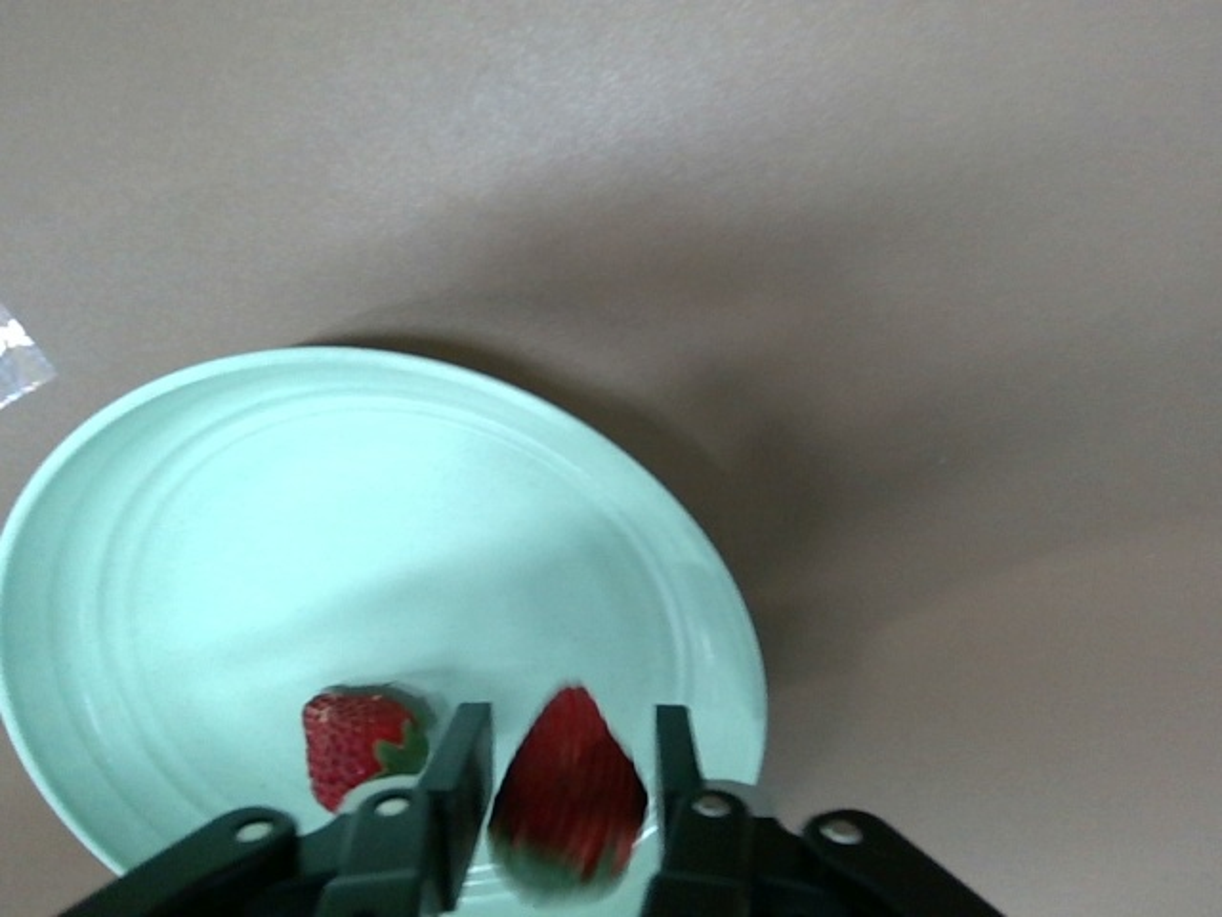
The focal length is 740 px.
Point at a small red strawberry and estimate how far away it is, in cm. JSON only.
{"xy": [363, 734], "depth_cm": 19.5}
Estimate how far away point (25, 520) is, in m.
0.17
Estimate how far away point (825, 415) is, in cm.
18.2
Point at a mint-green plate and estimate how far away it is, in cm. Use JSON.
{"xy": [273, 526], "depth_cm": 19.2}
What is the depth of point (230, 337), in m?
0.18
